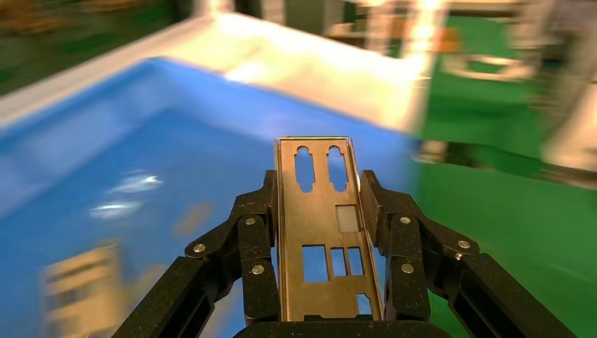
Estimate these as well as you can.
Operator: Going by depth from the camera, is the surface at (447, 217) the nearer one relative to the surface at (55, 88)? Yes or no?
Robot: No.
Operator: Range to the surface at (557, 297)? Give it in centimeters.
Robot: 52.9 cm.
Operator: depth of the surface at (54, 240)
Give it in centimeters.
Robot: 28.5 cm.
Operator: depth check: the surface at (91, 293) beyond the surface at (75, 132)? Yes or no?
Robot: No.
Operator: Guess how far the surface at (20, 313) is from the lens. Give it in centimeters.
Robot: 23.8 cm.
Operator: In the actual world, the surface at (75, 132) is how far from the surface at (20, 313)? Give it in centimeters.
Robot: 19.2 cm.
